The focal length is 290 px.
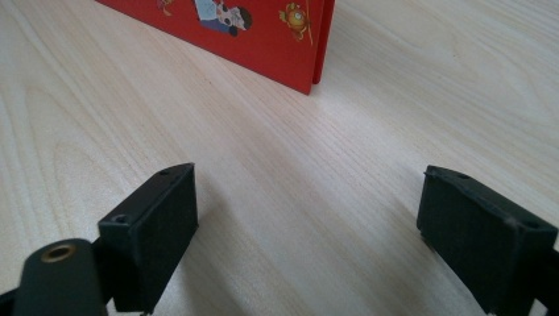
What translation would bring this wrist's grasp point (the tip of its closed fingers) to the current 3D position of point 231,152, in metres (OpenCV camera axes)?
(-0.028, -0.009, 0.004)

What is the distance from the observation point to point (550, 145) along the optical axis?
11.7cm

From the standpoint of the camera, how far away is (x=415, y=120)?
0.12m

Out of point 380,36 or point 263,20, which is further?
point 380,36

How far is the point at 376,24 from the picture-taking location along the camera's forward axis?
0.507 feet

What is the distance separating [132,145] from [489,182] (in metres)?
0.14

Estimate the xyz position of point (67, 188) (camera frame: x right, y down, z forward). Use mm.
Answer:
(-81, 12, 109)

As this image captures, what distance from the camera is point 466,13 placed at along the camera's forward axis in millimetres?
158

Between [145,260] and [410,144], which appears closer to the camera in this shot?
[145,260]

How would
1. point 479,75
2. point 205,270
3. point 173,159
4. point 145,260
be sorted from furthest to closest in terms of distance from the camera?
point 479,75 → point 173,159 → point 205,270 → point 145,260

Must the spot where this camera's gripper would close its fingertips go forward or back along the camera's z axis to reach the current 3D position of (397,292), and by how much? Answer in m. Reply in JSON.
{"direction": "back", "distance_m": 0.021}

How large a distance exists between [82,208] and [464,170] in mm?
146

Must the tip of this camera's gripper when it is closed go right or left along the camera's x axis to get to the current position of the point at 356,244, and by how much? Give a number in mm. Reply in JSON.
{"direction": "right", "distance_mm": 18}

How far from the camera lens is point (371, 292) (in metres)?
0.09

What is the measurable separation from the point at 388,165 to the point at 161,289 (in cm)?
8.9

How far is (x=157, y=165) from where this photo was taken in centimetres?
11.4

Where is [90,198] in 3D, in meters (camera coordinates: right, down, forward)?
(-0.071, 0.015, 0.108)

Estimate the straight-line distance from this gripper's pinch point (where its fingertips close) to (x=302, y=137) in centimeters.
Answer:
1.7

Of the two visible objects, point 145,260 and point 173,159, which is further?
point 173,159

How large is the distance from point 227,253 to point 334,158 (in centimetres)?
5.4

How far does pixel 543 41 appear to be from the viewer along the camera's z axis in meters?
0.15

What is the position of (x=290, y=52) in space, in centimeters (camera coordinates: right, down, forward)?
(0.4, -4.0, 10.8)

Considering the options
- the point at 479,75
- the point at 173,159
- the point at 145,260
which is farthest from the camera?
the point at 479,75

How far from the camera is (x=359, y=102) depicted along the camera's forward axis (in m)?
0.13

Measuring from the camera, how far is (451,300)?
0.09 metres

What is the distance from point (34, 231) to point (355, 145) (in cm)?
12.3
